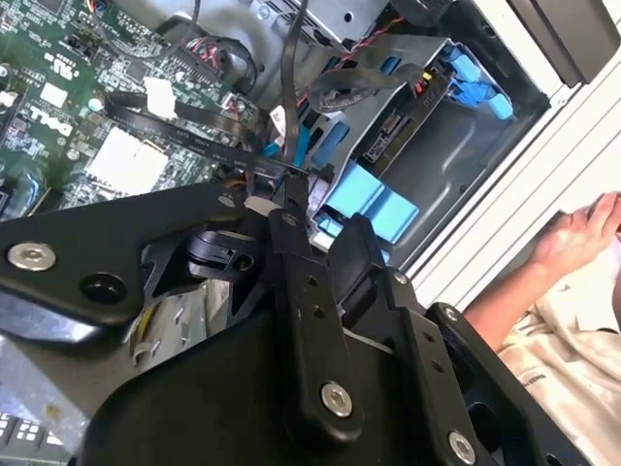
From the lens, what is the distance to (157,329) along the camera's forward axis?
1.064 feet

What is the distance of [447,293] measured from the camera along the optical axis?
0.498 m

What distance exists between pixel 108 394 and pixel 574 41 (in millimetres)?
229

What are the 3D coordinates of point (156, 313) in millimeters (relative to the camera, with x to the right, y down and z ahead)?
(-137, 72, 343)

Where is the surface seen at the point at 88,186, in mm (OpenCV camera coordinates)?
(-169, -35, 291)

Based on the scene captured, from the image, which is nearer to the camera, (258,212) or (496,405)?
(496,405)

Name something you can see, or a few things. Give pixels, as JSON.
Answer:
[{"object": "black flat disk wire", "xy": [194, 137]}]

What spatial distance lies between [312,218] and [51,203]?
20.9 centimetres

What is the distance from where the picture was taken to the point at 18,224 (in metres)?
0.068

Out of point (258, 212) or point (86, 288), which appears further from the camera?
point (258, 212)

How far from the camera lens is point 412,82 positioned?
18.2 cm

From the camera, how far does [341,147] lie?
21.4cm

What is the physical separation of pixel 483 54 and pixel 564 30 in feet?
0.114

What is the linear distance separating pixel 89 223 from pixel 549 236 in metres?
0.750

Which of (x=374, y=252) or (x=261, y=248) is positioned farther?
(x=374, y=252)

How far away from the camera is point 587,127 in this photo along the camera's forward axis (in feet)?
1.409

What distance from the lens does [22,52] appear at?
24.3 cm

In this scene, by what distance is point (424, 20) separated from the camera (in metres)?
0.193
